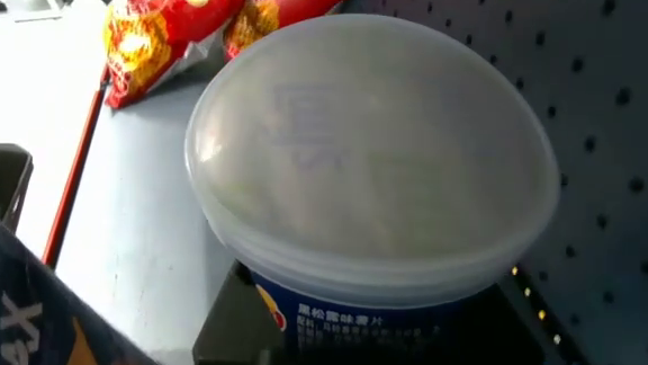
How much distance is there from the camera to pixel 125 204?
1.020 ft

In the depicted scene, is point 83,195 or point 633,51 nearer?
point 633,51

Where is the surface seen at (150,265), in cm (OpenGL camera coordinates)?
(-13.1, -6.2, -27.2)

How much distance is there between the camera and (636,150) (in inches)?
5.50

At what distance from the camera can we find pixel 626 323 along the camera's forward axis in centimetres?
15.3

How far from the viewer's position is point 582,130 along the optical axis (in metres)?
0.161

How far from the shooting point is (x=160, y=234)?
291 mm

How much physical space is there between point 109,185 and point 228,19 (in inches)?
8.02

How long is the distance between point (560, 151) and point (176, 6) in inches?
14.51

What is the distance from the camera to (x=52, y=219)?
307 mm

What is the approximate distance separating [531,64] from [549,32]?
0.017m

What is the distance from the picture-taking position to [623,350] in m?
0.155

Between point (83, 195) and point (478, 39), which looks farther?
point (83, 195)

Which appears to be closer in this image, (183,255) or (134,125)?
(183,255)

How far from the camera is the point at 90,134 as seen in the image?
1.239 feet

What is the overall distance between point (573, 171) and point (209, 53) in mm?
384

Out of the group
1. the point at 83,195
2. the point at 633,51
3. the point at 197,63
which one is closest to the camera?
the point at 633,51

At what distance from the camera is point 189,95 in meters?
0.422

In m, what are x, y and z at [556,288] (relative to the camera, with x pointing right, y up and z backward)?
(0.117, -0.054, -0.188)

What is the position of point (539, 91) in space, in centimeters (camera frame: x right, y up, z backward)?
(10.4, 4.4, -18.1)

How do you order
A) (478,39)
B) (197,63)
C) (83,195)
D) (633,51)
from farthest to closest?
(197,63) → (83,195) → (478,39) → (633,51)

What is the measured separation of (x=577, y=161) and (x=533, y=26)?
0.067 meters

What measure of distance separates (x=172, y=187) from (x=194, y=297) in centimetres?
11.2
